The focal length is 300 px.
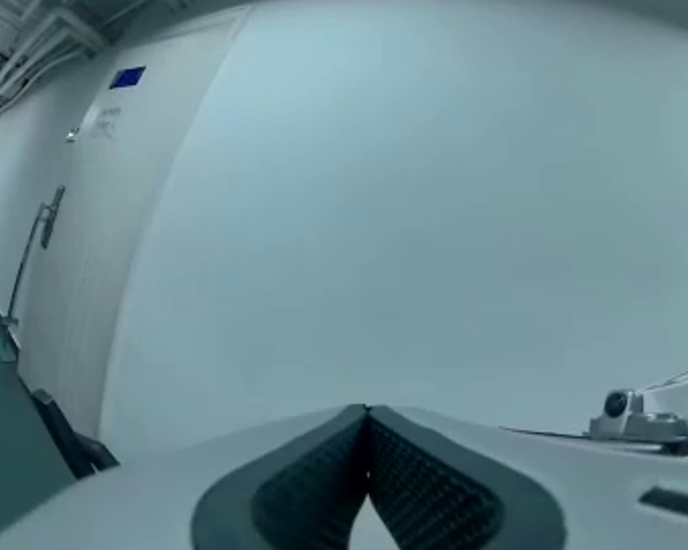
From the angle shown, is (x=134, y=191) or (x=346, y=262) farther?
(x=134, y=191)

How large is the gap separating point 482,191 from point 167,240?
99.9 centimetres

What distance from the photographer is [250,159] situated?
3.009 ft

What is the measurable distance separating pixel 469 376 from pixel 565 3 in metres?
1.196

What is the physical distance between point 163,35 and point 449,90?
5.334 feet

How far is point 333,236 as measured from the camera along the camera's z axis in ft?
2.559

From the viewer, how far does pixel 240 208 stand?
898 millimetres

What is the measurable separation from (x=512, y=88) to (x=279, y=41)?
86.3 centimetres

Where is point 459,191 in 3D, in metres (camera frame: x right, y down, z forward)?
(0.277, -0.200, 0.687)

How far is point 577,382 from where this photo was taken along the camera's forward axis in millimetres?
544

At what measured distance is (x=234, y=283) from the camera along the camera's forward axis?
0.863 metres

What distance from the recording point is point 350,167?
2.602 ft

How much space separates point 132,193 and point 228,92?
56.1cm

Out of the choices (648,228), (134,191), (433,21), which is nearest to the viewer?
(648,228)

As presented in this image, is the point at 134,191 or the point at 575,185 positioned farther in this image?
the point at 134,191

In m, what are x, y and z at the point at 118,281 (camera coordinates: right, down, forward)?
(-0.875, 0.030, 1.059)

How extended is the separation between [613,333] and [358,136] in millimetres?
808

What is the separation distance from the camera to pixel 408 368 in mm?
671

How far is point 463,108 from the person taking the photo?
710mm

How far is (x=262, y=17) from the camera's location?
1.047 metres

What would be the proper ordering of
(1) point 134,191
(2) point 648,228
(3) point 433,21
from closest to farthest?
(2) point 648,228 → (3) point 433,21 → (1) point 134,191

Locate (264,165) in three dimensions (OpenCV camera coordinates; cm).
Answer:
(-24.5, -33.3, 89.4)
